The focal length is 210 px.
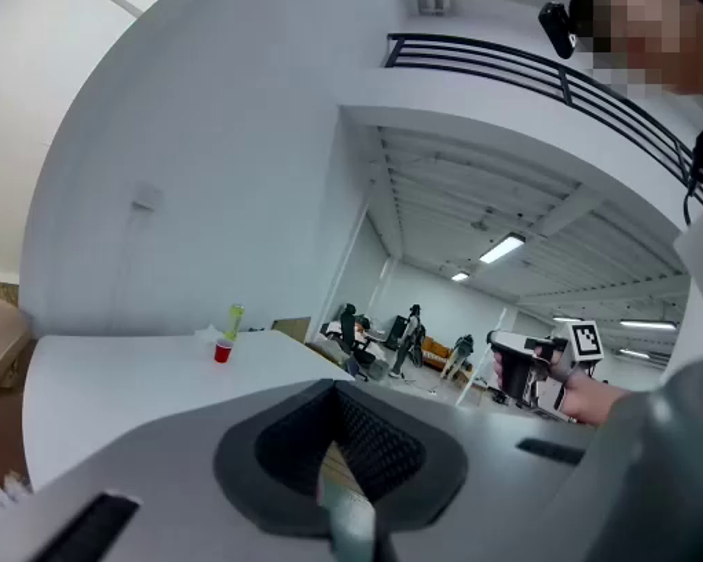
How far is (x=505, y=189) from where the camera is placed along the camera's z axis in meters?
1.73

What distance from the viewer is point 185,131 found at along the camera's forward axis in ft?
1.68

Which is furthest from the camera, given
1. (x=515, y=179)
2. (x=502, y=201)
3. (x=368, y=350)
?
(x=368, y=350)

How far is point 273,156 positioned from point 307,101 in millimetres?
425

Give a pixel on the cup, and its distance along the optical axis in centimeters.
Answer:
[222, 351], 65.0 centimeters

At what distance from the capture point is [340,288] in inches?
120.50

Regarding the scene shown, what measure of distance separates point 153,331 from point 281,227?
0.89 metres

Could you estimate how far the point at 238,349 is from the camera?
31.84 inches

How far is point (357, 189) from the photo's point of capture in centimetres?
201.9

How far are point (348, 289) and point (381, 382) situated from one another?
1.80m

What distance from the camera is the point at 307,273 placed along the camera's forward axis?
1.72 meters

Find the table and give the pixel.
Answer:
(127, 382)

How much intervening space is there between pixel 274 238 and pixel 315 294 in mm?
915

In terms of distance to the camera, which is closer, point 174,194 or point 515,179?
point 174,194

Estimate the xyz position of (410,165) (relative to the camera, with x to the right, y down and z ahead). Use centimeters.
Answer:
(65.6, -124.3, 207.0)

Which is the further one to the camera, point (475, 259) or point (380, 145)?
point (475, 259)

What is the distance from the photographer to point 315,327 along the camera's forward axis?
2294 mm

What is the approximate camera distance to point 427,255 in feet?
16.75

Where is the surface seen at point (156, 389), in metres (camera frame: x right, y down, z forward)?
(-0.527, 0.298, 0.385)
